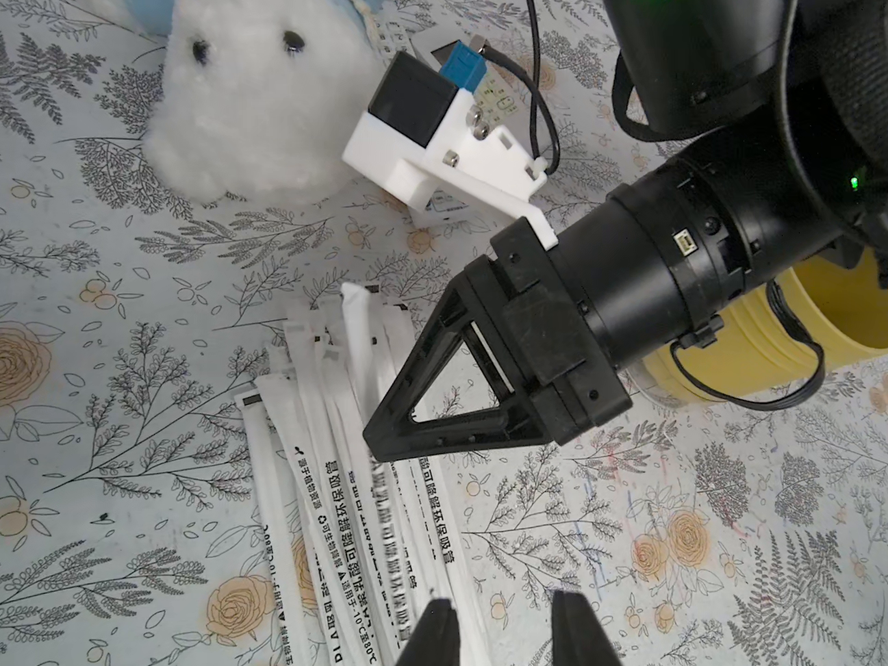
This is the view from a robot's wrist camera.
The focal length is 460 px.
(1) After giving the photo a quarter turn to the right, is the gripper below or above the soft toy @ (x=270, y=60)?
Solution: below
(2) If someone pokes the right side of the soft toy @ (x=270, y=60) from the camera's perspective, does it slide farther or closer with respect to the yellow cup @ (x=855, y=317)?
Solution: farther
(3) Which side of the frame, left or right, is free of the yellow cup @ (x=855, y=317)?
Solution: left
